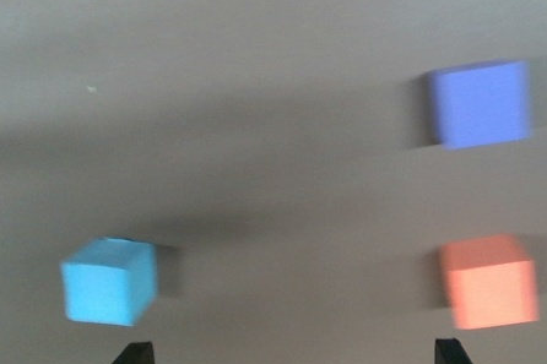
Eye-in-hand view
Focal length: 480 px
> Set the gripper width for the sky-blue block at <109, 277>: how wide is it? Report lengths in cm. Just the number.
8.5
